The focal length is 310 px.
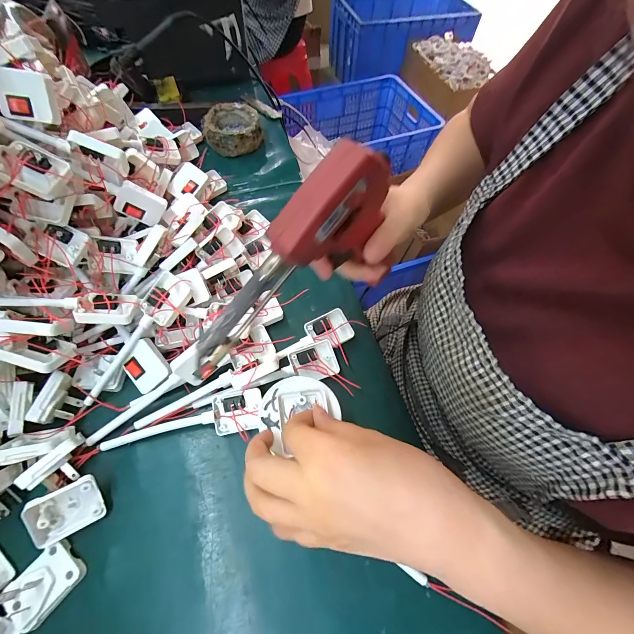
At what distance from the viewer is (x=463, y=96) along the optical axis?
1444 mm

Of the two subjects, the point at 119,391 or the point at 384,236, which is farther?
the point at 119,391

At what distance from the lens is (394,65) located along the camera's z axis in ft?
5.473

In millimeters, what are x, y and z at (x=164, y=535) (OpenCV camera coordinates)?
(-130, 186, 260)

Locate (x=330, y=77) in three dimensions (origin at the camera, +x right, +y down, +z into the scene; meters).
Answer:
(0.084, -1.613, 2.127)

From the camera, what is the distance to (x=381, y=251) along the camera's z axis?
9.33 inches

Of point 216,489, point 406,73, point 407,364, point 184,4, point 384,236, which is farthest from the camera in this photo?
point 406,73

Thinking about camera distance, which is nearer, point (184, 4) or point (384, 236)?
point (384, 236)

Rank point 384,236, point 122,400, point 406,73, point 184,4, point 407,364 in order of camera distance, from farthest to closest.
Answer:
1. point 406,73
2. point 184,4
3. point 407,364
4. point 122,400
5. point 384,236

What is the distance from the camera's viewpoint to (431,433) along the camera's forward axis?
365 millimetres

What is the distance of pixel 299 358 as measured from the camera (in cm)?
32.7

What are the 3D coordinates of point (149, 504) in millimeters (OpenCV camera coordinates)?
(-149, 166, 270)

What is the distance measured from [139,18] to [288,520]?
73.5 centimetres

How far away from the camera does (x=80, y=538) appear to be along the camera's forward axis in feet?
0.825

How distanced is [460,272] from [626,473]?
139mm

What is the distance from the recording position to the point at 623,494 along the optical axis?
0.168 metres

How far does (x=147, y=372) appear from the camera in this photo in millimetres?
308

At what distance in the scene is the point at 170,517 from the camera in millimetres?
266

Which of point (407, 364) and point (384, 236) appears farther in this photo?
point (407, 364)

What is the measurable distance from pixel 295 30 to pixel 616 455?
1539 mm

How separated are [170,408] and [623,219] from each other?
1.167 feet

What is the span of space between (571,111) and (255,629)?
0.425m

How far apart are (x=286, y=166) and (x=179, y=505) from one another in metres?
0.475
